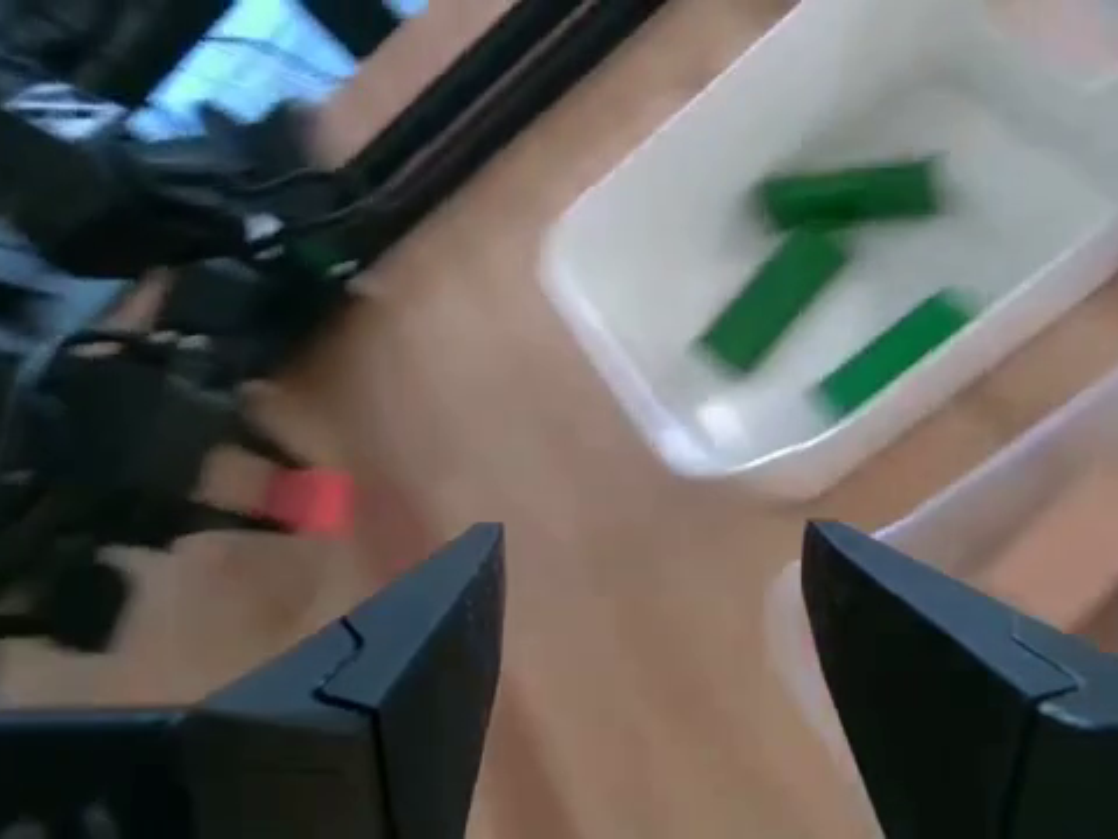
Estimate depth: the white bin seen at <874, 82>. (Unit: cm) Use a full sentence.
Relative to the camera, the white bin seen at <874, 82> sits at a depth of 34.0 centimeters.

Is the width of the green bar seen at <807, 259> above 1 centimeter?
yes

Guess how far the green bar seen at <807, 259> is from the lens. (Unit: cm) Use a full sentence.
From the lens, the green bar seen at <807, 259> is about 32.4 centimeters away.

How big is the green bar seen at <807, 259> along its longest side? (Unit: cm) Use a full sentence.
Tip to tip, the green bar seen at <807, 259> measures about 6.9 centimeters.

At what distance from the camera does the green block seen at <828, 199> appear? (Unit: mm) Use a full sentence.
The depth of the green block seen at <828, 199> is 324 millimeters.

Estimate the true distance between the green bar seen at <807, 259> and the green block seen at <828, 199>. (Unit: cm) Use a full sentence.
The green bar seen at <807, 259> and the green block seen at <828, 199> sit about 2.8 centimeters from each other.

